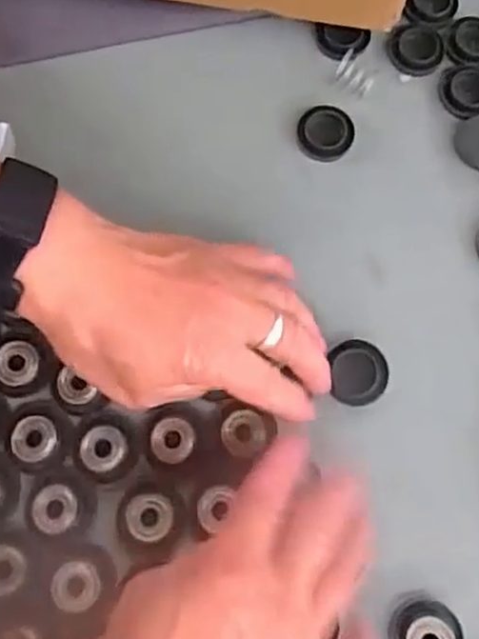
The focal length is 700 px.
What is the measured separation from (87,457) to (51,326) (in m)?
0.09

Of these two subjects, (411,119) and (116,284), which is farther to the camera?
(411,119)

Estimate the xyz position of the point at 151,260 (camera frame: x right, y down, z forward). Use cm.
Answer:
(-3.7, -2.6, 29.8)

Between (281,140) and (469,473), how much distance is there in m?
0.20

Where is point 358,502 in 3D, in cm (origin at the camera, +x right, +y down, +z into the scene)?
(5.1, 7.7, 31.1)

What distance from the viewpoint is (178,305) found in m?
0.29

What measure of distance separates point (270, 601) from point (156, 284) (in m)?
0.13

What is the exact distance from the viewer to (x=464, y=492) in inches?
13.91

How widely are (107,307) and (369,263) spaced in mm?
155

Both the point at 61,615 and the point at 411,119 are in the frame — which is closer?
the point at 61,615

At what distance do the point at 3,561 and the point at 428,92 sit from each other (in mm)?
330

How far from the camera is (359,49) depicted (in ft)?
1.28

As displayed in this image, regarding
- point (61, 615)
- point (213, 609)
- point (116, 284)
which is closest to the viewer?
point (213, 609)

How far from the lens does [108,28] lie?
407mm

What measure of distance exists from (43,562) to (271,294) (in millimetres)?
162

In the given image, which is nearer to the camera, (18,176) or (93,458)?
(18,176)

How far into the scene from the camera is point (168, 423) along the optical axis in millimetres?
351

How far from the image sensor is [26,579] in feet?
1.12

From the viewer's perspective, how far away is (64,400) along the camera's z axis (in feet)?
1.17

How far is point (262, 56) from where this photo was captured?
0.40 m

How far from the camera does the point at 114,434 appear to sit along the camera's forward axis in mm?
350

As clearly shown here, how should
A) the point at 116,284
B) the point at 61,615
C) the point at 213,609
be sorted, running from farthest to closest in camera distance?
the point at 61,615 → the point at 116,284 → the point at 213,609

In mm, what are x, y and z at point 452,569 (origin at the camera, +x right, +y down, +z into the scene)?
(101, 116, 348)
